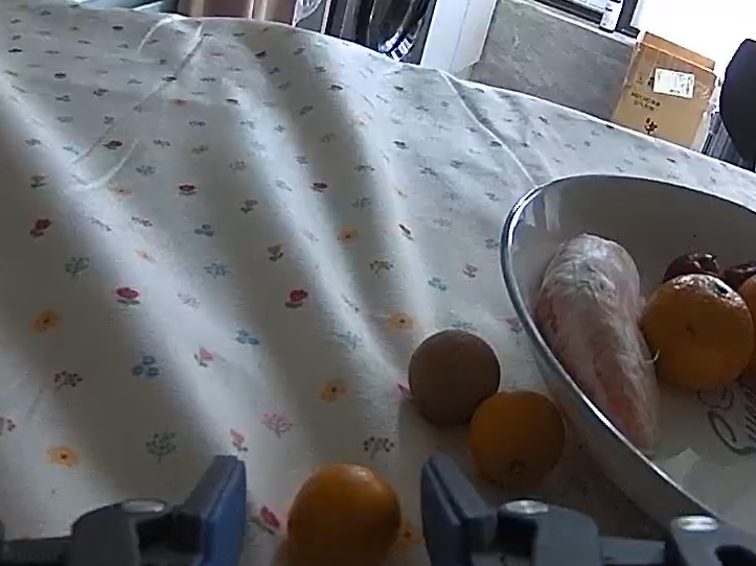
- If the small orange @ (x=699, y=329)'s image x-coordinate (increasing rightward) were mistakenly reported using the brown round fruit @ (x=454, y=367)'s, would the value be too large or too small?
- Too small.
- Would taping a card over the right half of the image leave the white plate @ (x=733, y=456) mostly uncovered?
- No.
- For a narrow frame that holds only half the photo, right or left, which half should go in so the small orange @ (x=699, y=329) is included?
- Right.
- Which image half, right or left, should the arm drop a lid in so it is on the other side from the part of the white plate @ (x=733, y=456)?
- Left.
